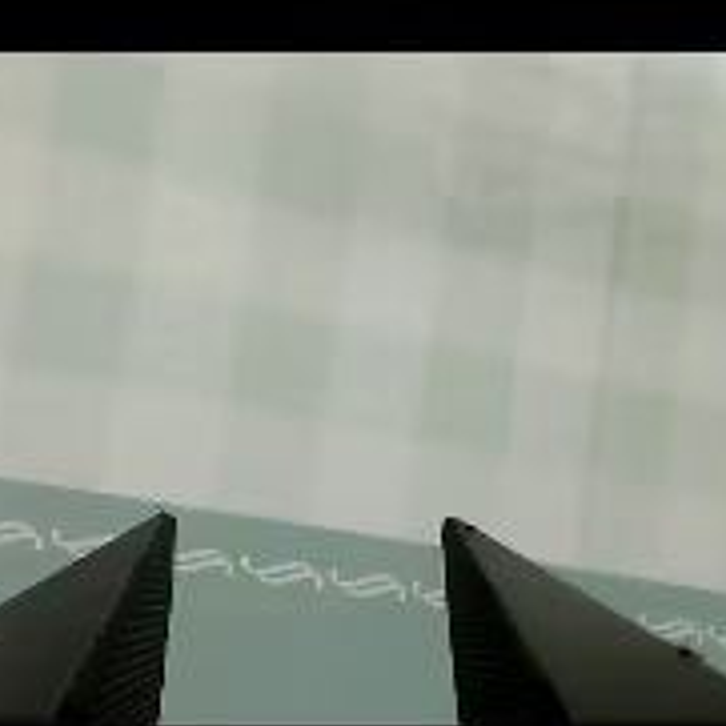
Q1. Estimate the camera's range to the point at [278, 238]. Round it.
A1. About 37 cm

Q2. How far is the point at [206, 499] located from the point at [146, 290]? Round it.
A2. About 8 cm

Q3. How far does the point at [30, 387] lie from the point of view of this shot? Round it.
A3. About 33 cm

